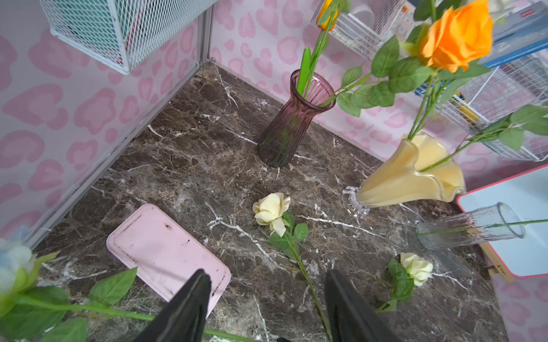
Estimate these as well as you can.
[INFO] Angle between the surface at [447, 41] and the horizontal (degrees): 69
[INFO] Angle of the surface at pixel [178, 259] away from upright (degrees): 87
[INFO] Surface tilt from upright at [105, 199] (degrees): 90
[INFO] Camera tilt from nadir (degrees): 36
